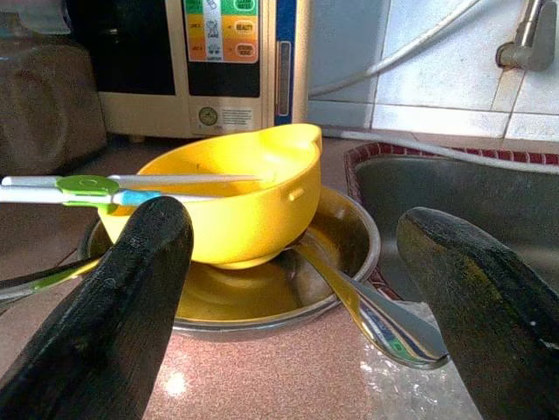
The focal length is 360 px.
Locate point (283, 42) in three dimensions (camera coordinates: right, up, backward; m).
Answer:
(0.000, 0.151, -0.322)

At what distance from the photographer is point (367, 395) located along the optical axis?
13.4 cm

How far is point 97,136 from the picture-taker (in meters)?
0.35

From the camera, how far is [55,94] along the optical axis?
289mm

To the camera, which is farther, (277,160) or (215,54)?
(215,54)

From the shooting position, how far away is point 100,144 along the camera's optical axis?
1.157 ft

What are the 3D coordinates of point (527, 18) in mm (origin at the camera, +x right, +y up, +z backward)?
(283, 220, -410)

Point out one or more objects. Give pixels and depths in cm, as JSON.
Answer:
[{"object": "steel bowl", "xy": [348, 248], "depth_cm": 21.0}]

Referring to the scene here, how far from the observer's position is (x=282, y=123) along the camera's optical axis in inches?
14.12

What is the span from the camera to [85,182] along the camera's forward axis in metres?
0.16

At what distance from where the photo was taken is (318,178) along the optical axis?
0.637 ft

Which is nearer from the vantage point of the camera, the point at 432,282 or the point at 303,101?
the point at 432,282

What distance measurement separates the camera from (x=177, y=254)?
86 mm

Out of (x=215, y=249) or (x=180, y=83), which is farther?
(x=180, y=83)

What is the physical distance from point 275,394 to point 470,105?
1.593 feet

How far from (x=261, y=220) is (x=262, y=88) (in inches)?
8.36

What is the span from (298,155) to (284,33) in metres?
0.15

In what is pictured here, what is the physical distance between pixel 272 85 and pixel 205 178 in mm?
172
